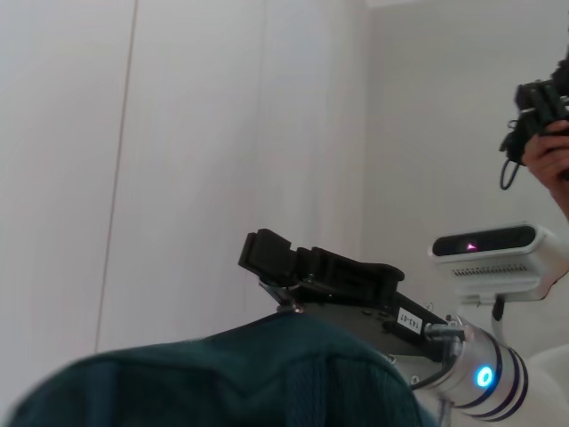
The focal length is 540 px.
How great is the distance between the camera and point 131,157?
682 millimetres

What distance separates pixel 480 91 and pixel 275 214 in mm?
942

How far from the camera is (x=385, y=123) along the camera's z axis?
1755 mm

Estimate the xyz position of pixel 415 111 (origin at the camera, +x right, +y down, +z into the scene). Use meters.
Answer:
(0.436, -0.332, 1.729)

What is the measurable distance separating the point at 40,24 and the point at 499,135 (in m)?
1.412

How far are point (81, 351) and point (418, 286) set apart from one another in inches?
48.44

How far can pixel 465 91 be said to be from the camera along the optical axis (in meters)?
1.692

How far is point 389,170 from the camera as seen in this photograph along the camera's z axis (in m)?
1.729

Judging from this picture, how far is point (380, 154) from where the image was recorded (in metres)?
1.745

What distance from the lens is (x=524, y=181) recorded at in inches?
63.11

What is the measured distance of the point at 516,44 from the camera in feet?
5.469

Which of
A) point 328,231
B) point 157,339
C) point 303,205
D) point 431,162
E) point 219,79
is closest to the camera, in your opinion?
point 157,339

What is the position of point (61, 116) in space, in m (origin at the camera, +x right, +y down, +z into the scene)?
(-0.230, -0.106, 0.581)

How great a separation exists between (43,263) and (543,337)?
1.416m

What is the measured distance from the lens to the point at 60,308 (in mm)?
578

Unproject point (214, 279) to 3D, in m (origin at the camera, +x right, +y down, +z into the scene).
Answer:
(-0.102, 0.102, 0.868)

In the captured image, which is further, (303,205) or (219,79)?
(303,205)

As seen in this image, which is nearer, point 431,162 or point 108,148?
point 108,148

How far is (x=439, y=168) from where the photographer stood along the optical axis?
168.1cm

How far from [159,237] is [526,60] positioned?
1.385 metres

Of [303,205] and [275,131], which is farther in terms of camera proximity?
[303,205]

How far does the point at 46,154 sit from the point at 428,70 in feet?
4.702

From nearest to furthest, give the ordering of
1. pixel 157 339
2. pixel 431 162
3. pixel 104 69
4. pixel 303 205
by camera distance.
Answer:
pixel 104 69 → pixel 157 339 → pixel 303 205 → pixel 431 162
